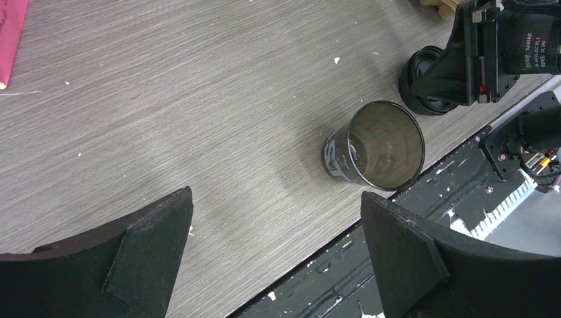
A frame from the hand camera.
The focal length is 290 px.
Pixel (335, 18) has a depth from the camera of 15.5 inches.
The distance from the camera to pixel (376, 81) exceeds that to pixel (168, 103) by 3.4 inches.
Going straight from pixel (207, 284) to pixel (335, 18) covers 14.4 inches.
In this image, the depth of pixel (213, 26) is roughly 13.4 inches.
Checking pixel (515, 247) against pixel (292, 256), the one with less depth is pixel (292, 256).
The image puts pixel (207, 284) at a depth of 11.9 inches.
